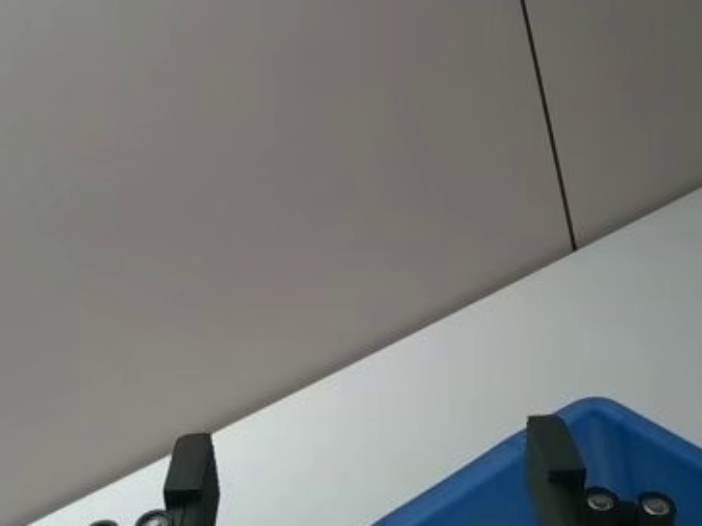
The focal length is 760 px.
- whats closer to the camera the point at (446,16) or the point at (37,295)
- Should be the point at (37,295).
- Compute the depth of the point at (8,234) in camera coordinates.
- The camera is 49.2 centimetres from the point at (8,234).
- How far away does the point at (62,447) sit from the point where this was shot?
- Approximately 54.7 centimetres.
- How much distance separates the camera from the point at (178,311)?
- 56.0 centimetres or so.
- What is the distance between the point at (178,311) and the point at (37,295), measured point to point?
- About 10.0 centimetres.
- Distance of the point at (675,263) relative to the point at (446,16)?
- 26.1 centimetres or so.
